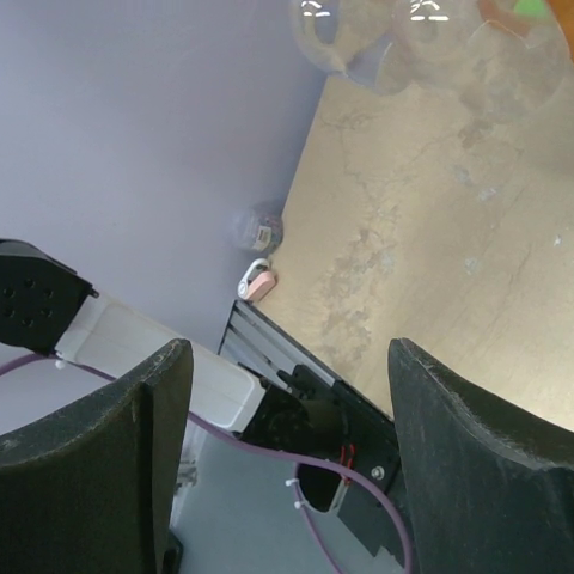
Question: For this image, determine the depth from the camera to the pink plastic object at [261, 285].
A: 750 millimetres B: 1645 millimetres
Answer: A

